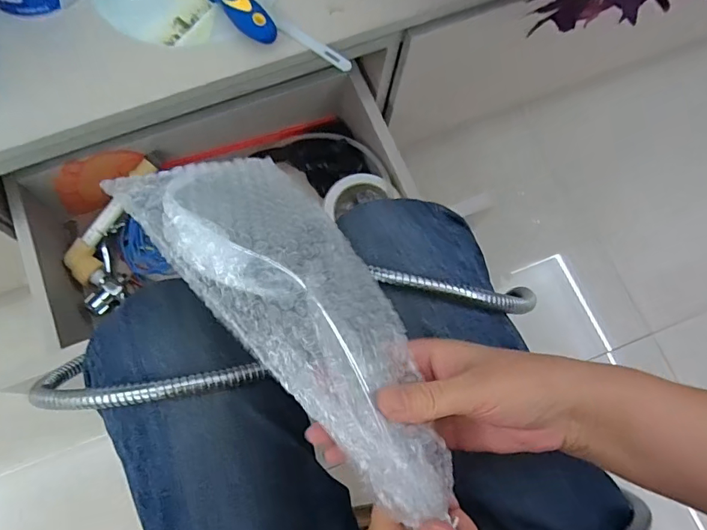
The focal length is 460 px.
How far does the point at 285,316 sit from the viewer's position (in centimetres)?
23.0

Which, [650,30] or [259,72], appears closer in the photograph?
[259,72]

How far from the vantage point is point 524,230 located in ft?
3.88

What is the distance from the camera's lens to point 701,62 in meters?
0.89

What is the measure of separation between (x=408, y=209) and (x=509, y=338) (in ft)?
0.41

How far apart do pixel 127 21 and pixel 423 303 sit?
1.532ft

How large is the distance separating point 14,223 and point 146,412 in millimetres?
448

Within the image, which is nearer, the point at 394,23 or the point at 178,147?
the point at 394,23

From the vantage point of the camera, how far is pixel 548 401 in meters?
0.25

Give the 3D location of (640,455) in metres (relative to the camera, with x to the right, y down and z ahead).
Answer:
(0.152, 0.102, 0.255)

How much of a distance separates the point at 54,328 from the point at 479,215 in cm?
93.7

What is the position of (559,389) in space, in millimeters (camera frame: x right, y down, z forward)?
(110, 68, 257)

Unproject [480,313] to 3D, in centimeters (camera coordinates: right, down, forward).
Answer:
(9.2, 3.7, 35.2)

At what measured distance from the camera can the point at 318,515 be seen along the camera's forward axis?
0.33 meters

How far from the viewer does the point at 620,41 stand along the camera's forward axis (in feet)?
2.98

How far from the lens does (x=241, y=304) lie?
23.7cm

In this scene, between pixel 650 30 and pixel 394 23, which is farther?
pixel 650 30

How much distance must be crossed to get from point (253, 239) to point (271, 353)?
62mm

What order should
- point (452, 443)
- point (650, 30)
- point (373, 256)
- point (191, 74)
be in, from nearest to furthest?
point (452, 443) → point (373, 256) → point (191, 74) → point (650, 30)

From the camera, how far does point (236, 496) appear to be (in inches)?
11.58

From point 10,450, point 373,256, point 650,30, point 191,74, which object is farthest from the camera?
point 10,450

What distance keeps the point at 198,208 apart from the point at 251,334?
7.7 centimetres

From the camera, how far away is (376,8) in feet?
1.90
